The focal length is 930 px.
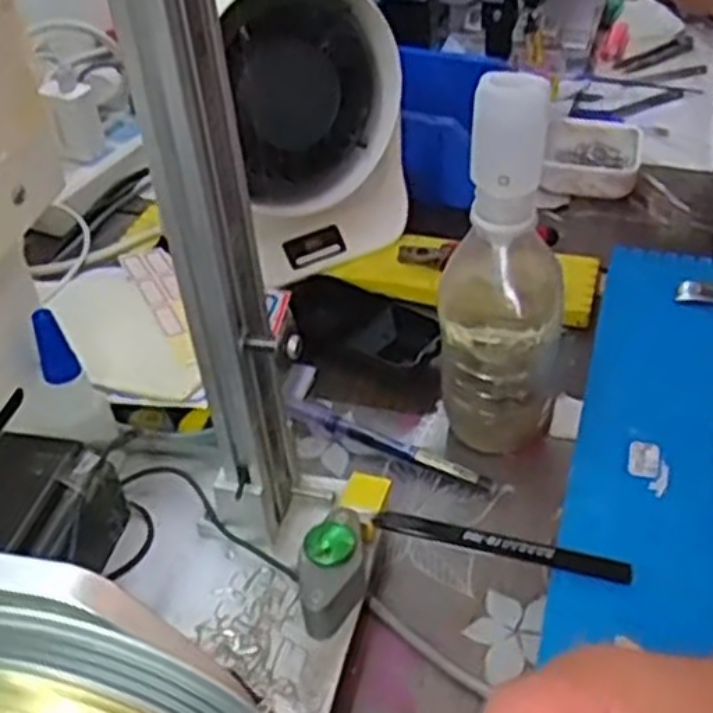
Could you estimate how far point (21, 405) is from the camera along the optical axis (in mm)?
465

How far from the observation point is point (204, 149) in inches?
13.62

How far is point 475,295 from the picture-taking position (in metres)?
0.540

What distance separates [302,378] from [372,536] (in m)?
0.150

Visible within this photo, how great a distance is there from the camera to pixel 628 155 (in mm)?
772

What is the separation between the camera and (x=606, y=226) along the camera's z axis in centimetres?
70.2

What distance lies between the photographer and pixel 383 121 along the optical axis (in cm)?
64.0

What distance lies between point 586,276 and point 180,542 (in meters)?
0.336

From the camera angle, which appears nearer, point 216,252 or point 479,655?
point 216,252

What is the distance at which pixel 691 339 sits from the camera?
56.6cm

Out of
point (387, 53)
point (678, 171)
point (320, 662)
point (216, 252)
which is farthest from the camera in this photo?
point (678, 171)

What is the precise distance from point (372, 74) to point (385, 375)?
0.206m

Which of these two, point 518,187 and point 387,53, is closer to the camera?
point 518,187

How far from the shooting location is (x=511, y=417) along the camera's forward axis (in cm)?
52.1

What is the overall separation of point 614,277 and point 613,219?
0.346 ft

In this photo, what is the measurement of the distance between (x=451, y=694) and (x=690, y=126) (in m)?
0.586

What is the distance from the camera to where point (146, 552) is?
48.3 centimetres

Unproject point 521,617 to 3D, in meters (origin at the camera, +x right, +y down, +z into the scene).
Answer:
(0.083, 0.131, 0.460)

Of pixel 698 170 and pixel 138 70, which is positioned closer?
pixel 138 70

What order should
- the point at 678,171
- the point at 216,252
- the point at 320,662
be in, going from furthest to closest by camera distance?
the point at 678,171 → the point at 320,662 → the point at 216,252

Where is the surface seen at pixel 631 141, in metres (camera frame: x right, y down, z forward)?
(0.227, -0.177, 0.762)

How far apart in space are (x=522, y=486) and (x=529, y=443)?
0.029 m

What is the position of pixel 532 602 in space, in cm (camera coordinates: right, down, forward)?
(8.9, 12.5, 46.6)
